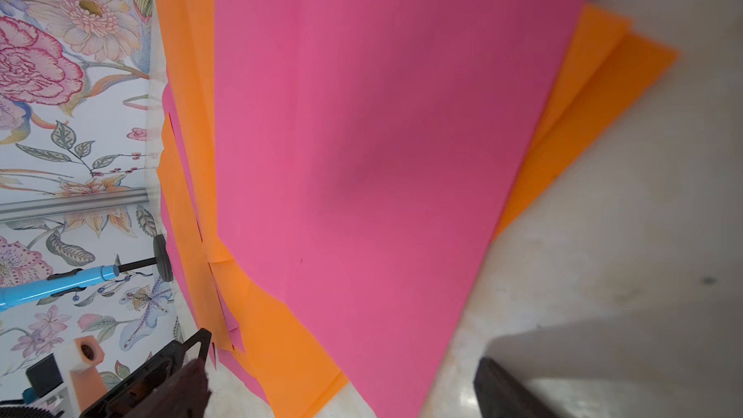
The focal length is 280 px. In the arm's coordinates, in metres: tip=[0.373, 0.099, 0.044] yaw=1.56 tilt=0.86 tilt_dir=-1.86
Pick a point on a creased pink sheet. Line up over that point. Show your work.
Creased pink sheet: at (383, 92)
Where the gripper would land: (405, 335)
Error right in the picture ≈ -0.012 m
Error up in the picture ≈ 0.091 m
Picture right, in the arm's axes = (cos(yaw), sin(yaw)) = (cos(1.56), sin(1.56)) = (0.011, 1.000)
Picture up, in the arm's axes = (-sin(yaw), cos(yaw)) = (-1.000, 0.011)
Move = error right * picture right + error up * picture up = -0.012 * (0.011, 1.000) + 0.091 * (-1.000, 0.011) = (-0.091, -0.011) m
Target = tip + move = (0.373, 0.099) + (-0.091, -0.011) = (0.282, 0.088) m
Distance to move = sqrt((-0.091)^2 + (-0.011)^2) = 0.092 m
Lined up already (within 0.02 m)? 0.092 >= 0.02, so no
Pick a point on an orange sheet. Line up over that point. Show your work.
Orange sheet: at (640, 59)
Where the gripper would land: (405, 335)
Error right in the picture ≈ 0.053 m
Error up in the picture ≈ 0.090 m
Picture right, in the arm's axes = (cos(yaw), sin(yaw)) = (cos(1.56), sin(1.56)) = (0.011, 1.000)
Picture up, in the arm's axes = (-sin(yaw), cos(yaw)) = (-1.000, 0.011)
Move = error right * picture right + error up * picture up = 0.053 * (0.011, 1.000) + 0.090 * (-1.000, 0.011) = (-0.089, 0.054) m
Target = tip + move = (0.373, 0.099) + (-0.089, 0.054) = (0.284, 0.153) m
Distance to move = sqrt((-0.089)^2 + 0.054^2) = 0.104 m
Lined up already (within 0.02 m)? 0.104 >= 0.02, so no
